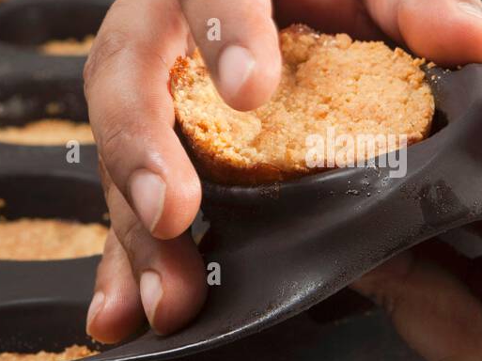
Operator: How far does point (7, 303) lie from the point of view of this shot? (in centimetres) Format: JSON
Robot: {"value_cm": 52.1}
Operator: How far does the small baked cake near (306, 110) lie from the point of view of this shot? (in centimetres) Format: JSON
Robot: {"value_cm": 46.9}
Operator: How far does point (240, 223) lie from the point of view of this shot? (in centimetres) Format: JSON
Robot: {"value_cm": 44.7}
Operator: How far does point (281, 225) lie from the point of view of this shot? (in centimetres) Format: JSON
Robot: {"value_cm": 43.8}
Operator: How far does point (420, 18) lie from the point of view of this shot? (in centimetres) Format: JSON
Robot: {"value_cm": 46.9}
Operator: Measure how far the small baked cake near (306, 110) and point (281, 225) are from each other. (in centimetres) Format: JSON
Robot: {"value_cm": 4.2}
